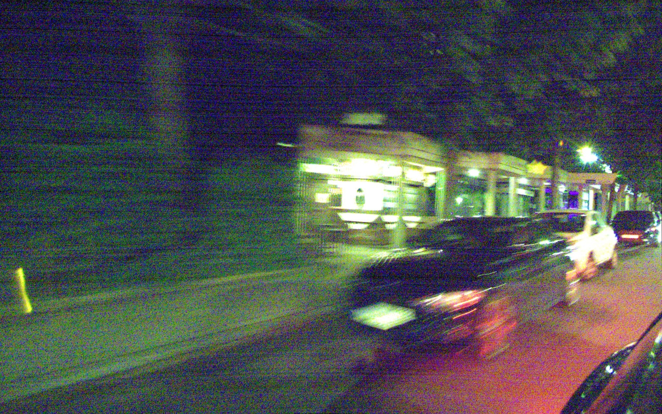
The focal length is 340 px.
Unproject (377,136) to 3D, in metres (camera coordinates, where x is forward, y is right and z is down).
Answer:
(9.47, 1.40, -1.76)

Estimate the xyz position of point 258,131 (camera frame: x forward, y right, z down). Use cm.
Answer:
(1009, -201, -204)

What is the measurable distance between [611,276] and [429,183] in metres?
6.82

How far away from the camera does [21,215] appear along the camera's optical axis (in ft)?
14.5

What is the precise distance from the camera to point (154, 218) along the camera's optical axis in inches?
221

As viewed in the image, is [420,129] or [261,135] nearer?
[420,129]

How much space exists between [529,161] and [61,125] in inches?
634

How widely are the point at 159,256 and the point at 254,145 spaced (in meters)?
5.38

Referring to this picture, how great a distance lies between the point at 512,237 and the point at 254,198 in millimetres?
4307

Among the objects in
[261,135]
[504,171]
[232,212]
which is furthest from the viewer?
[504,171]

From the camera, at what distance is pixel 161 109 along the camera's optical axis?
19.0ft

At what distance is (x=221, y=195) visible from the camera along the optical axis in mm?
6043

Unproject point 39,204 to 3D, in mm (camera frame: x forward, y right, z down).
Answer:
(4289, -3599, 16)

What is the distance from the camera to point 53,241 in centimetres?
469

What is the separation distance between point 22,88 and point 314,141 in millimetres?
5920

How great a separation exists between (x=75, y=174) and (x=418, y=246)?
4758 millimetres

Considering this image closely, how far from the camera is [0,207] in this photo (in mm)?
4818

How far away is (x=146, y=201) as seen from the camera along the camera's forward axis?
220 inches

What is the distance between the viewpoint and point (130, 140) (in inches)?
202

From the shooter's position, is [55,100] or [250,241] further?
[250,241]

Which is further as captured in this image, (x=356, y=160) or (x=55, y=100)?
(x=356, y=160)

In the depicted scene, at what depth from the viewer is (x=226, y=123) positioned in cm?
1034

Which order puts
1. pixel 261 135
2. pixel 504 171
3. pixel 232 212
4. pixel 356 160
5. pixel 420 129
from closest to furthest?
1. pixel 232 212
2. pixel 420 129
3. pixel 261 135
4. pixel 356 160
5. pixel 504 171
